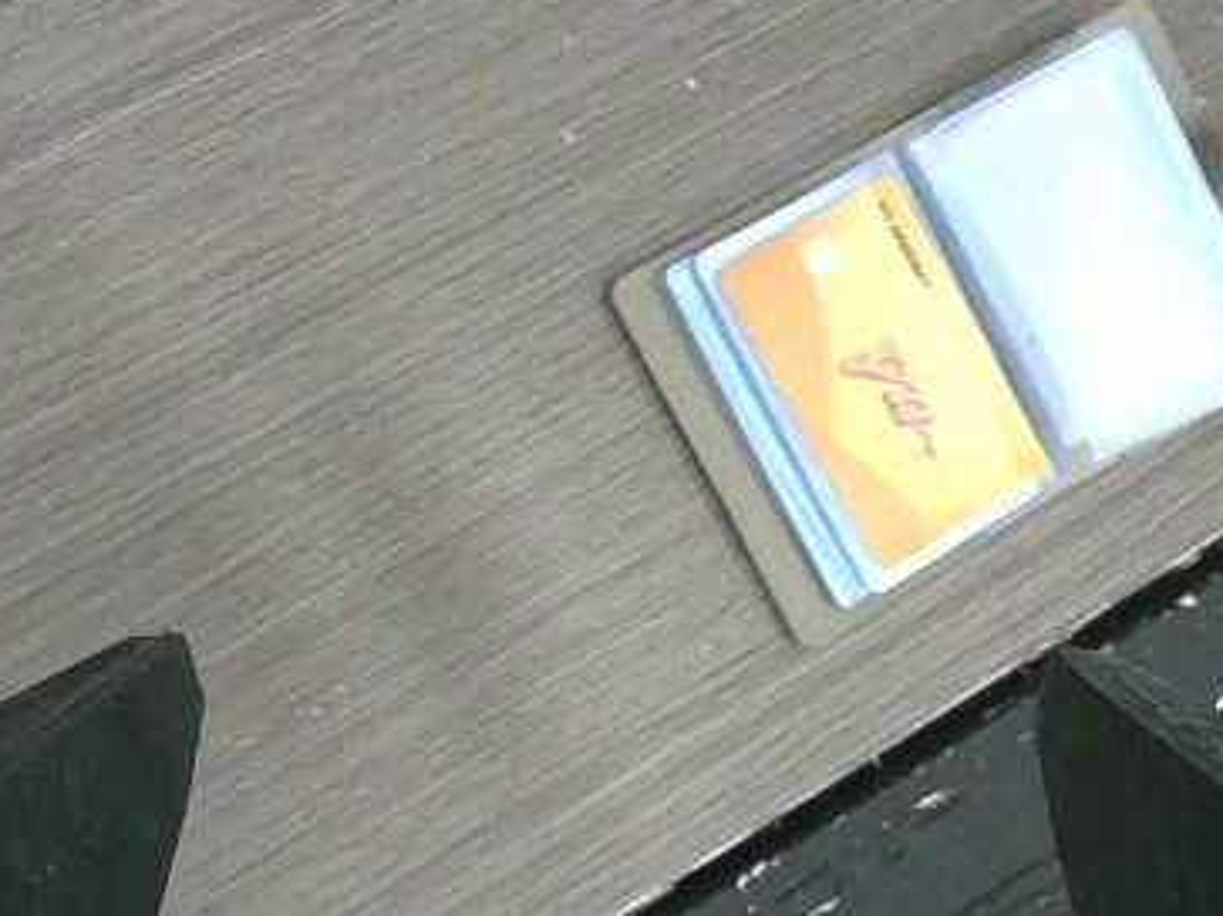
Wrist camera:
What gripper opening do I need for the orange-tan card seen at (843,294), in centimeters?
About 5.2 cm.

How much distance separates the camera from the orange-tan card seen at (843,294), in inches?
The camera is 14.1 in from the orange-tan card seen at (843,294).

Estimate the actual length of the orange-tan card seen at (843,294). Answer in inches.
That's around 3.4 in.

